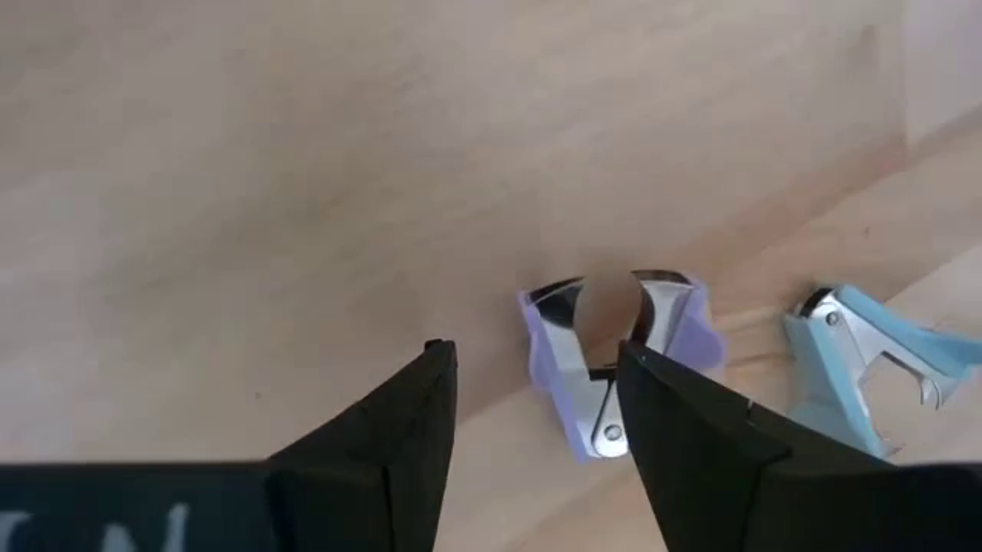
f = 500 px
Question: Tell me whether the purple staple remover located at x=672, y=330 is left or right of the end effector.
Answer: right

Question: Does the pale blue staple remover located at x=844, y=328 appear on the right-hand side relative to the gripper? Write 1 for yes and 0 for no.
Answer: 1

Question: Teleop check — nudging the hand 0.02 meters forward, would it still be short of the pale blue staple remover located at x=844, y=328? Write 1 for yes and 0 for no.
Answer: 1

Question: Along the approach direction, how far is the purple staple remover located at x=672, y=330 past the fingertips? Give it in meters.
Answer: 0.012

